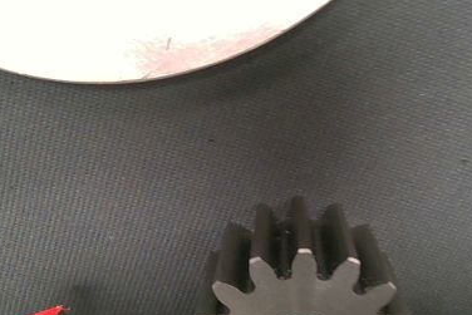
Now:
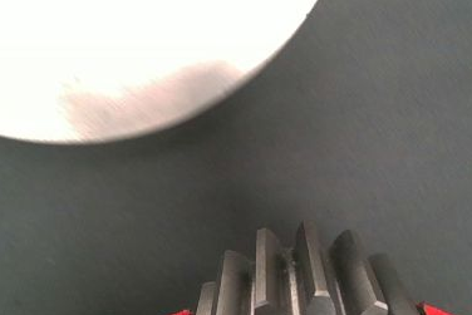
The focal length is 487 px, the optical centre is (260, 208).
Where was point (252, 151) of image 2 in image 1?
[362, 85]
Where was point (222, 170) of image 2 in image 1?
[322, 112]
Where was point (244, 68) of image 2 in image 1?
out of view
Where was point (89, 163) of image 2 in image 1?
[151, 111]
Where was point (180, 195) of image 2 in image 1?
[266, 148]
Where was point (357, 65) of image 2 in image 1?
out of view
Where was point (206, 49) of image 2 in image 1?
out of view
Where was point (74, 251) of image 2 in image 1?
[138, 224]
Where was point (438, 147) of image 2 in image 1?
out of view
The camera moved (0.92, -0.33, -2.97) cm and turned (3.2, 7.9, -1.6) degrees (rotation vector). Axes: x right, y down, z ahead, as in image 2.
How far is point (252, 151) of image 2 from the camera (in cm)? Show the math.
In image 1: (362, 85)
Lens distortion: small
With the camera's turn undone = (362, 85) rotated by (-3.2, -7.9, 1.6) degrees = (296, 118)
Disparity in x = 296 - 252 = 44 px
Pixels from centre = 296 - 260 = 36 px
Depth = (focal length * move right - pixels from centre * move ahead) / disparity = (487 * 0.92 - 36 * (-2.97)) / 44 = (448.04 - (-106.92)) / 44 = 554.96 / 44 = 12.6 cm
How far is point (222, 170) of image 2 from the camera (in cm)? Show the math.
In image 1: (322, 112)
Lens distortion: small
With the camera's turn undone = (322, 112) rotated by (-3.2, -7.9, 1.6) degrees = (256, 141)
Disparity in x = 256 - 222 = 34 px
Pixels from centre = 256 - 260 = -4 px
Depth = (focal length * move right - pixels from centre * move ahead) / disparity = (487 * 0.92 - (-4) * (-2.97)) / 34 = (448.04 - 11.88) / 34 = 436.16 / 34 = 12.8 cm
